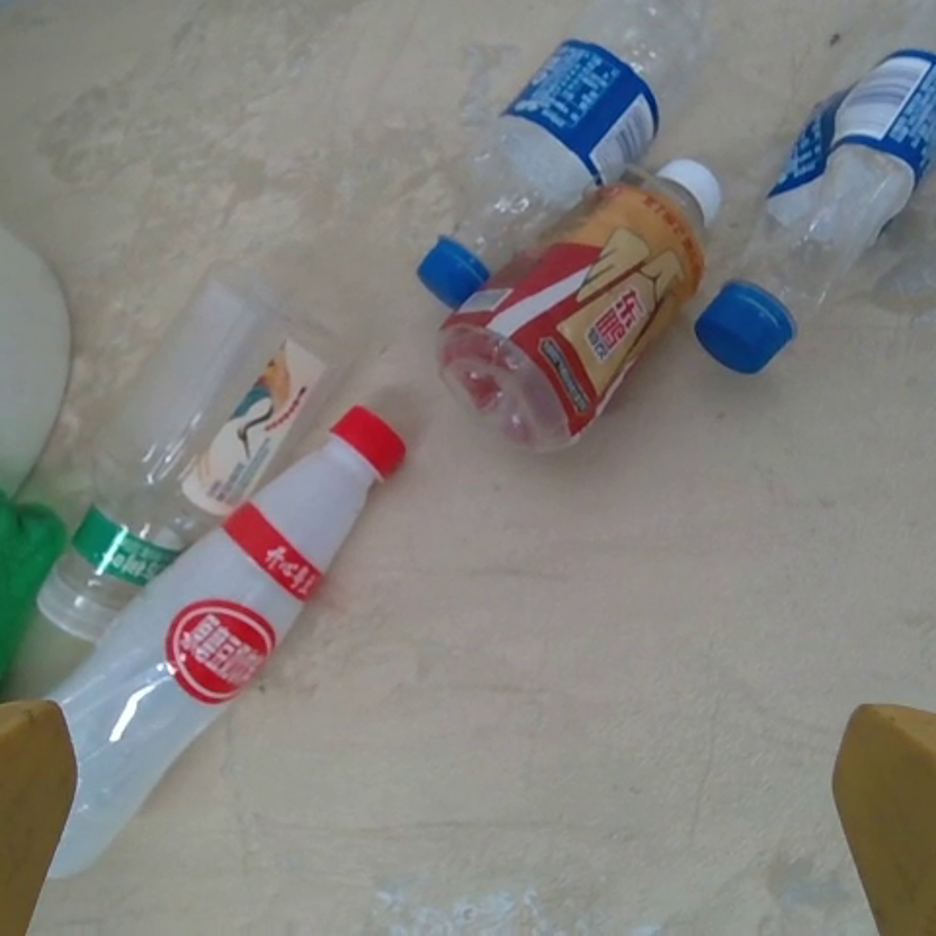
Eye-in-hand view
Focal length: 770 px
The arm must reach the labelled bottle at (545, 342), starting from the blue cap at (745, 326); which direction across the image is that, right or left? Left
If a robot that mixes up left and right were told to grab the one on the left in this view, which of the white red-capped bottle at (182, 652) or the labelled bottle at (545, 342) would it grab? The labelled bottle
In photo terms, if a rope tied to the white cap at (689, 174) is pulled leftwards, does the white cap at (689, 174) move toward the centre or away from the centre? Toward the centre
